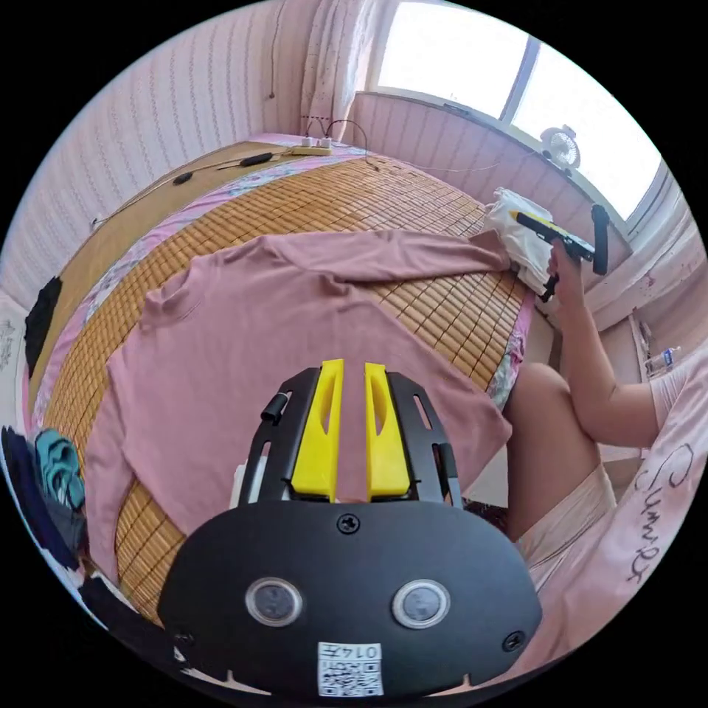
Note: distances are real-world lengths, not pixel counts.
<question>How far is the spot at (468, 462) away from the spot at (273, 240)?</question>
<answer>About 59.2 cm</answer>
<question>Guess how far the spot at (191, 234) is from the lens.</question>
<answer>About 43.2 cm</answer>
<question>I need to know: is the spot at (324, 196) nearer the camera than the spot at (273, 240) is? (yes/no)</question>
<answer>No</answer>
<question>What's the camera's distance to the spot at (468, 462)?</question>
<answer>About 29.5 cm</answer>
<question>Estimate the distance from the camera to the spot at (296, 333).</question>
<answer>About 34.1 cm</answer>
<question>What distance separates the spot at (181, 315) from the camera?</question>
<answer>About 32.0 cm</answer>
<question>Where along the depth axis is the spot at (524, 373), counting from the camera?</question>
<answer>About 40.5 cm</answer>
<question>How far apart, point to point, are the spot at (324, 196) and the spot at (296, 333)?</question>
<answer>About 52.5 cm</answer>
